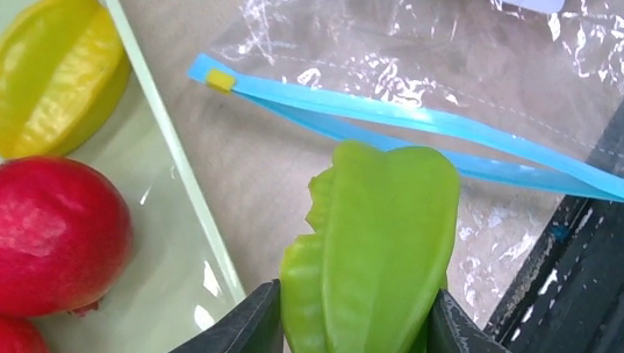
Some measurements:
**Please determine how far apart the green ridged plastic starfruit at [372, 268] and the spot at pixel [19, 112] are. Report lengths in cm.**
22.0

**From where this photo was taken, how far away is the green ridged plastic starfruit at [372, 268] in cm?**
12.9

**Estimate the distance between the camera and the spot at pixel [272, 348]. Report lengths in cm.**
12.4

